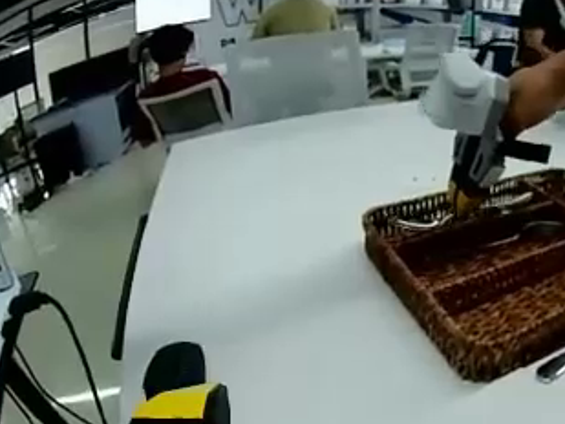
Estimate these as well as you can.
- Which is closer: pixel (154, 223), pixel (258, 390)?
A: pixel (154, 223) B: pixel (258, 390)
- B
- How much distance separates the camera from pixel (280, 75)?
A: 552.7 centimetres B: 120.1 centimetres C: 199.8 centimetres D: 332.3 centimetres
- B
- is pixel (277, 351) behind pixel (390, 145) depth-wise
A: Yes B: No
- B
- Of pixel (496, 163) and pixel (383, 77), which one is farther from the camera?
A: pixel (383, 77) B: pixel (496, 163)
- A
